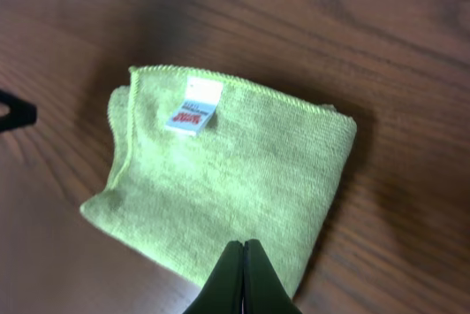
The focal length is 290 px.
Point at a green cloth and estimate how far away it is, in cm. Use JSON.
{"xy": [237, 182], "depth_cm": 16.8}
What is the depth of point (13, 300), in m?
0.251
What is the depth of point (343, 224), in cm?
17.1
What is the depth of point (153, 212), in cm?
18.7
